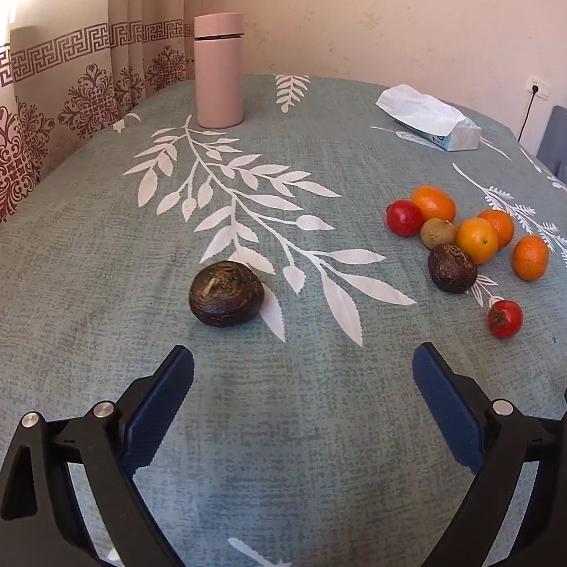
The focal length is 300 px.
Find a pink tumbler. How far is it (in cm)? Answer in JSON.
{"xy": [219, 33], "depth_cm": 26.2}
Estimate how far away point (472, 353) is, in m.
0.155
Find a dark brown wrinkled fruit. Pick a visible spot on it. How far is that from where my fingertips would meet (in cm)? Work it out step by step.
Where the fingertips would meet: at (301, 342), depth ≈ 13.1 cm
Dark brown wrinkled fruit: at (227, 293), depth ≈ 15.0 cm
Ahead = object depth - fingertip depth = 15.0 - 13.1 = 1.9 cm
Right of the fingertips ≈ -3.9 cm
Down from the fingertips ≈ -2.0 cm
Straight-line distance = sqrt(ahead^2 + right^2 + down^2) = sqrt(1.9^2 + (-3.9)^2 + (-2.0)^2) = 4.8 cm
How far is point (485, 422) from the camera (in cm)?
6.1
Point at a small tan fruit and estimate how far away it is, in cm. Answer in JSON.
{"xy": [438, 231], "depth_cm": 20.9}
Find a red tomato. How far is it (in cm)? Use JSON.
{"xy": [504, 315], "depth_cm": 15.7}
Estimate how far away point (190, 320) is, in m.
0.159
